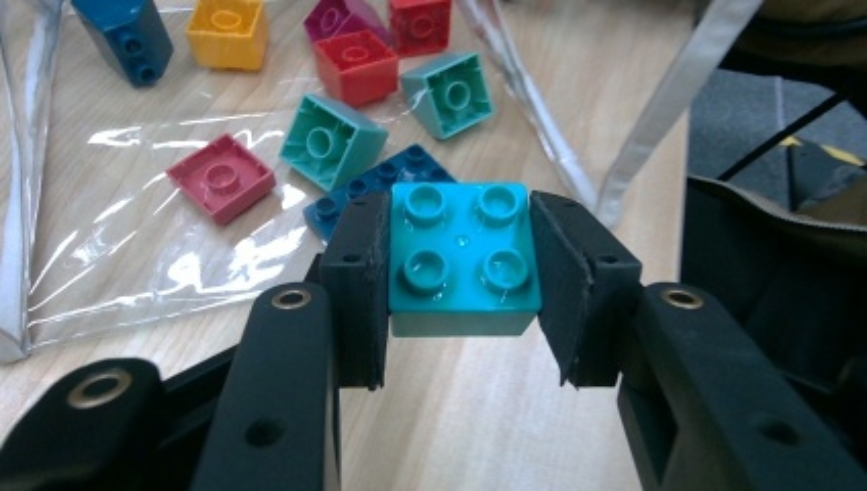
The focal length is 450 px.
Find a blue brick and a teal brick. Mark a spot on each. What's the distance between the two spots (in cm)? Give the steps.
Blue brick: at (465, 291), depth ~ 10.4 cm
Teal brick: at (336, 140), depth ~ 19.6 cm
Offset in the image plane ~ 7.6 cm
Depth offset = 19.6 - 10.4 = 9.2 cm
Total distance = sqrt(offset in the image plane**2 + depth offset**2) = sqrt(7.6**2 + 9.2**2) = 11.9 cm
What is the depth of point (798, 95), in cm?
134.4
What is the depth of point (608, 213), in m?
0.202
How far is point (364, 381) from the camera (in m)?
0.086
